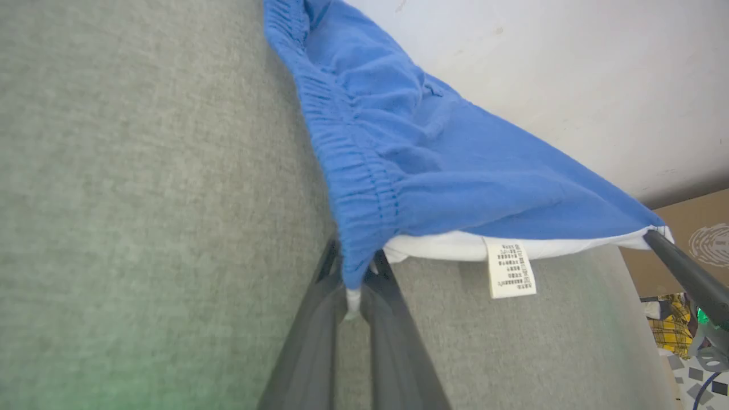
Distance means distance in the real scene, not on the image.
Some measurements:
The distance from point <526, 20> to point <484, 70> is 80 mm.
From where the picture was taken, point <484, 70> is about 409 mm away.
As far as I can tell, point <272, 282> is 92 mm from the camera.
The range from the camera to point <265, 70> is 131 mm.
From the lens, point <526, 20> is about 340 mm away.
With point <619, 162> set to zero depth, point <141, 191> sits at -582 mm.
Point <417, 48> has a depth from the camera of 373 mm.
